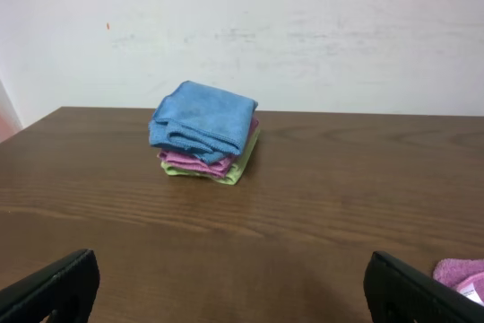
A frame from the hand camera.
Lining my fingers up with the green cloth at (174, 170) takes a sideways move of 0.08 metres to the left.
Measured along the approach axis, the fingertips are short of the blue cloth at (200, 124) by 0.29 metres.
The side-to-side move that centers the gripper on the blue cloth at (200, 124) is 0.04 metres to the left.
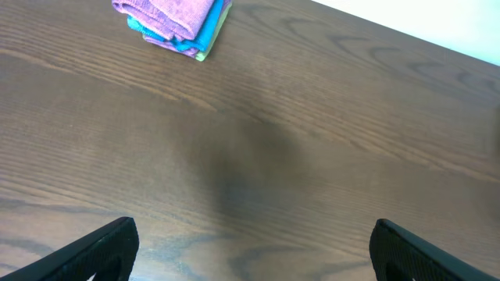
Lining my fingers up with the green cloth at (201, 55) takes a sideways move of 0.09 metres to the left.
Measured along the approach axis, the fingertips are short of the purple cloth at (173, 18) by 0.31 metres.
The side-to-side move that centers the gripper on the purple cloth at (173, 18) is 0.11 metres to the left.
